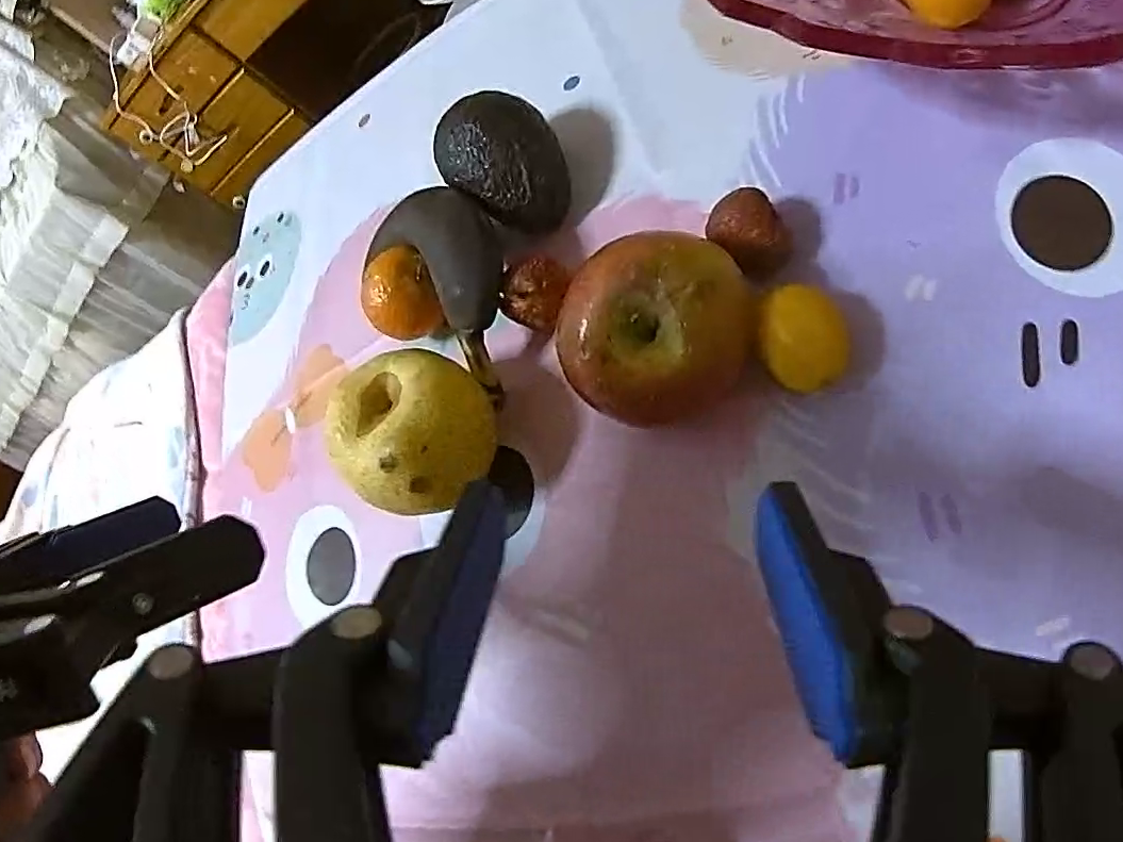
Suppose the kumquat gets bumped rightward in the photo. Does that move it toward the centre?
[A] no
[B] yes
[A]
Would the kumquat sit on the left once the photo is rotated through 180 degrees?
[A] yes
[B] no
[A]
If the gripper drifted off the red apple and ended up over the yellow pear, which way did it drift, left or right?
[A] left
[B] right
[A]
A bar sliding in from the right side of the image would reach which one last, the yellow pear or the red apple?
[A] the red apple
[B] the yellow pear
[B]
